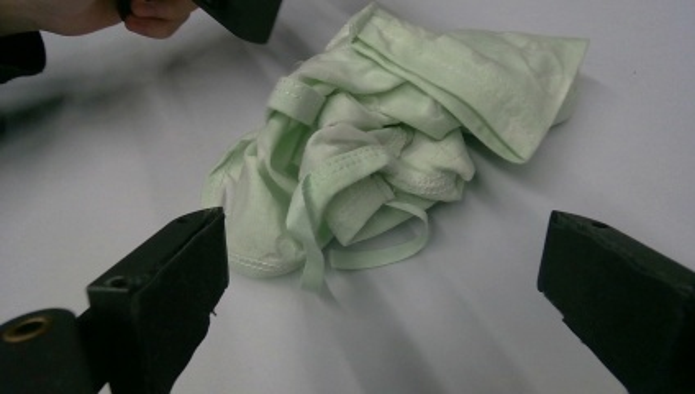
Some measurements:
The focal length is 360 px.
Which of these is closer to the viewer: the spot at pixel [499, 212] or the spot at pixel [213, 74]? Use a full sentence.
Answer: Looking at the spot at pixel [499, 212] and the spot at pixel [213, 74], what sits nearer the lens is the spot at pixel [499, 212].
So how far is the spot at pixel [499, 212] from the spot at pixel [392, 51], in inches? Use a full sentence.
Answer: The straight-line distance between the spot at pixel [499, 212] and the spot at pixel [392, 51] is 3.2in.
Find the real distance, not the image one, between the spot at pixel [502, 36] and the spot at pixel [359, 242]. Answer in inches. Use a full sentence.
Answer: The straight-line distance between the spot at pixel [502, 36] and the spot at pixel [359, 242] is 4.5in.
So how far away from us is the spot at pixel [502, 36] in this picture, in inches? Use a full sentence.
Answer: Judging by eye, the spot at pixel [502, 36] is 6.4in from the camera.
